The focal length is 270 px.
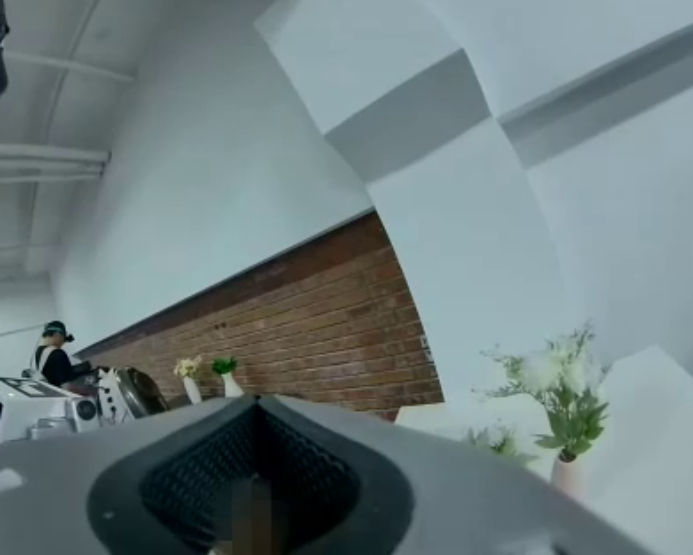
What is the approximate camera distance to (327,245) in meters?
1.101

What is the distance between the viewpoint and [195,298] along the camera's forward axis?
148.2cm

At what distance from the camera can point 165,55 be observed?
1046 millimetres

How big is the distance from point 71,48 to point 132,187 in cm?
103.5

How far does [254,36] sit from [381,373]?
5.062ft

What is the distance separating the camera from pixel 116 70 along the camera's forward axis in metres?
1.059

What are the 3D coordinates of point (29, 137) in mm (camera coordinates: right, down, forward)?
(-2420, -1163, 983)

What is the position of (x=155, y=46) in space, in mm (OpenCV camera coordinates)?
(-1093, -1503, 1060)

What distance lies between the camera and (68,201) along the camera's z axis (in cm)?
185.4

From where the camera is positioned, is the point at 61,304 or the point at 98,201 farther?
the point at 61,304

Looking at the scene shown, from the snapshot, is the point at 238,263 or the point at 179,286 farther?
the point at 179,286

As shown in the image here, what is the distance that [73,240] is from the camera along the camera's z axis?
6.499 feet

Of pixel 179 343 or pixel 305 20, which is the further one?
pixel 179 343

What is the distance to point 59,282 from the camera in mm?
2508

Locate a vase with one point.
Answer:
(566, 477)

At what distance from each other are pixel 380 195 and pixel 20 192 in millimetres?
3315

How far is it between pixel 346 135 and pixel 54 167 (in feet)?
7.230

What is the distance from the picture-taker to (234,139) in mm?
1000
